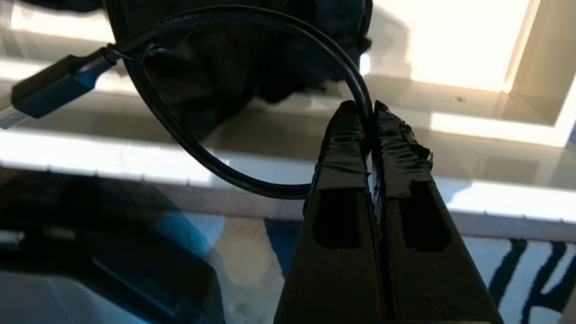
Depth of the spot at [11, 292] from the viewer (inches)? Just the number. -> 18.5
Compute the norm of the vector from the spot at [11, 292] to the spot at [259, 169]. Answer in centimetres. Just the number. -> 40.8
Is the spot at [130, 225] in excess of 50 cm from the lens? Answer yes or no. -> Yes
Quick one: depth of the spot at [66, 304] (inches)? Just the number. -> 18.8
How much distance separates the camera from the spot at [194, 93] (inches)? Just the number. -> 8.3
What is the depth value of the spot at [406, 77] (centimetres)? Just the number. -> 29.8
